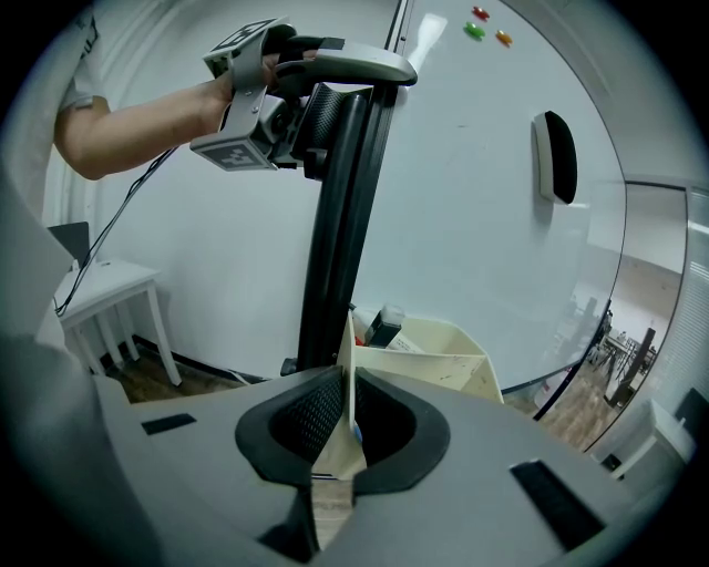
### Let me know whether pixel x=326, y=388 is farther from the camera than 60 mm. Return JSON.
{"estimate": true}

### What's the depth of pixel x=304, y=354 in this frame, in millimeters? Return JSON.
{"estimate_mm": 130}

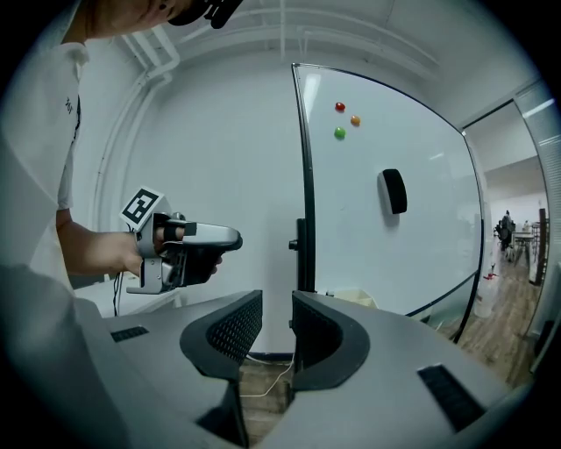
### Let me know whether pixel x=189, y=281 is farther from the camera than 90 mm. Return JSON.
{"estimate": true}

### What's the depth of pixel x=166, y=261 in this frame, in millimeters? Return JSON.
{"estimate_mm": 146}

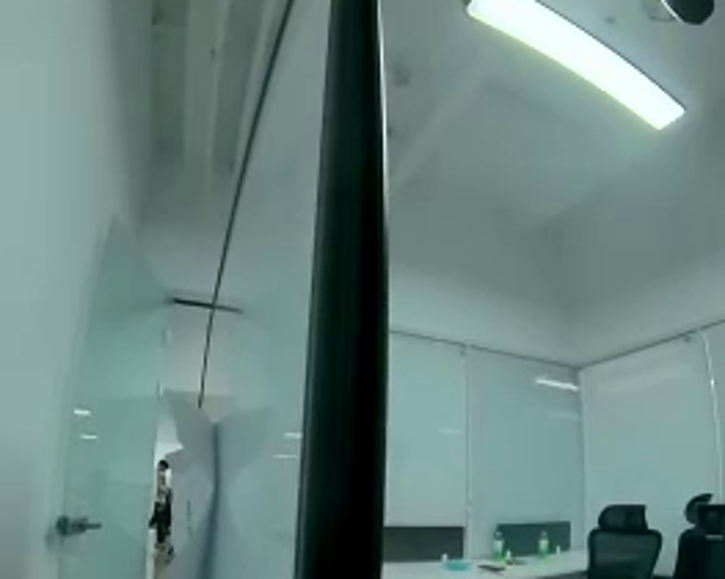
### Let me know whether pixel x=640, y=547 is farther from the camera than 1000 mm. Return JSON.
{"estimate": true}

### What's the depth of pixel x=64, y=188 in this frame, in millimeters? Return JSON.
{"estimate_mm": 1292}

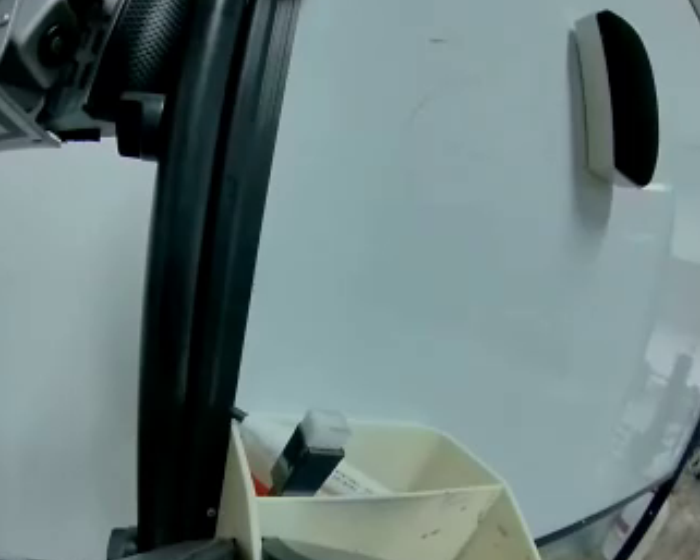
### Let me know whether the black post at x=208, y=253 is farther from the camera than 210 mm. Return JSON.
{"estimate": false}

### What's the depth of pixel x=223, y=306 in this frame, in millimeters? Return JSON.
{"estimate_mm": 111}

